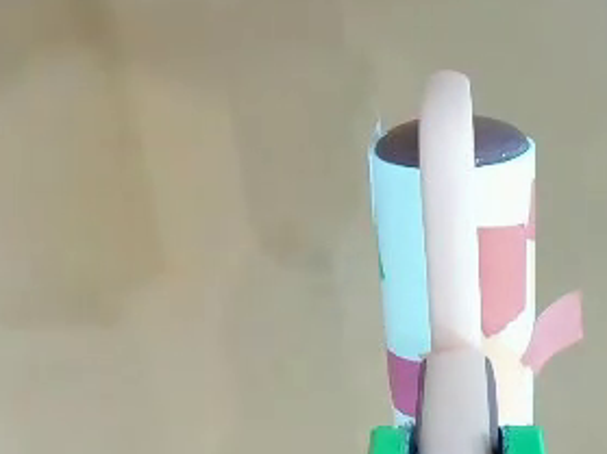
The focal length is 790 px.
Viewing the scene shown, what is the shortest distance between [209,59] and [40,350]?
115mm

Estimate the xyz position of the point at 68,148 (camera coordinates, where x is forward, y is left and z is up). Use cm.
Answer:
(25.2, 7.8, 2.6)

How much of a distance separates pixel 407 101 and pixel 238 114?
0.078 metres

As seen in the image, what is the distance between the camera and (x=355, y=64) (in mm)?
304

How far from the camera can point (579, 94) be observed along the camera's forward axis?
14.94 inches

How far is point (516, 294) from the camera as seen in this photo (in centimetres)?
17.5

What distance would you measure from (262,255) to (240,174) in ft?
0.108

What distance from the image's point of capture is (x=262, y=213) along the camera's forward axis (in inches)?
11.70

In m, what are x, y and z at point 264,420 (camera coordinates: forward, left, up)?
(0.318, 0.017, -0.079)

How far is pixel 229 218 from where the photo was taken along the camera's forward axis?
0.289m

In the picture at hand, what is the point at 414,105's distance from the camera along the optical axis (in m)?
0.323

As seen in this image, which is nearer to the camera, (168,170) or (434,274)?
(434,274)

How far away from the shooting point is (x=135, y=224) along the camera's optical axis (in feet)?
0.887

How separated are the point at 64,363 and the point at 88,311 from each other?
0.020 m

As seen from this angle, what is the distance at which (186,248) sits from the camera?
0.283 meters

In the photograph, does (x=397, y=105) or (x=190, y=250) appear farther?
(x=397, y=105)

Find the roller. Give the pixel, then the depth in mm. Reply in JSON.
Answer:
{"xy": [451, 253], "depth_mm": 153}

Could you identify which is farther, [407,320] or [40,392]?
[40,392]
